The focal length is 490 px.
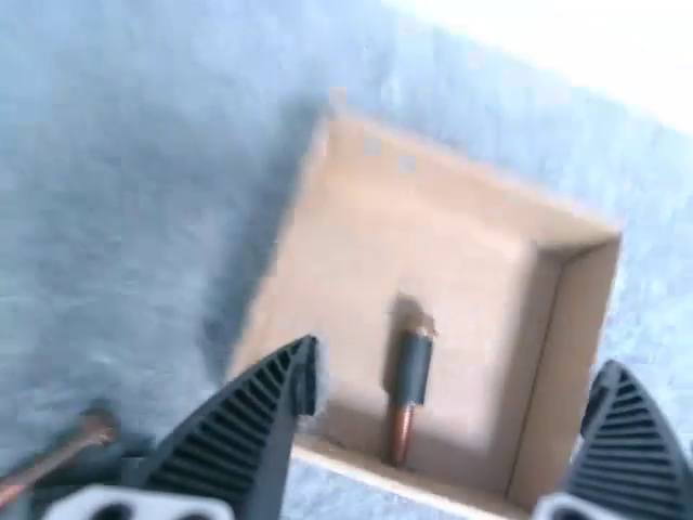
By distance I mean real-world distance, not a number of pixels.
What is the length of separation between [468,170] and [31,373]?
22.9cm

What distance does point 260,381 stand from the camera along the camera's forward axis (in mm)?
107

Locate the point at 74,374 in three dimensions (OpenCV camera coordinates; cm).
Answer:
(-13.8, 5.5, 23.7)

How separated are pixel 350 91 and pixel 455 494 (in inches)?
8.56

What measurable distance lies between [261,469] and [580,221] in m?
0.207

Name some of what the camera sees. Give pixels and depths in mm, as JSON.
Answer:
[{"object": "cardboard box", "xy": [563, 326], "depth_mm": 258}, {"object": "sleeve", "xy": [410, 379], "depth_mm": 241}]

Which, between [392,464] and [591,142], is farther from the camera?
[591,142]

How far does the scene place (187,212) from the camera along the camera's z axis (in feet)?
0.849

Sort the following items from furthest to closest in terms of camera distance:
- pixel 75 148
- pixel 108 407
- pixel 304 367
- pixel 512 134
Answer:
1. pixel 512 134
2. pixel 75 148
3. pixel 108 407
4. pixel 304 367

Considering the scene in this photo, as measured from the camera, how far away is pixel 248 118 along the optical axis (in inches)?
10.72

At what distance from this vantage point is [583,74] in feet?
0.998

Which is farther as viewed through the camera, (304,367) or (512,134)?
(512,134)

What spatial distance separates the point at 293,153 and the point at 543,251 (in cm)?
15.2

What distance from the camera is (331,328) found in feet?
0.841

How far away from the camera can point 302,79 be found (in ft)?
0.920

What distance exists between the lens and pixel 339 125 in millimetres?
229

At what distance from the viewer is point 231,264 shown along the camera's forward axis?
0.257 m

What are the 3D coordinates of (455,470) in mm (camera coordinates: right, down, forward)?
(49, 107, 250)
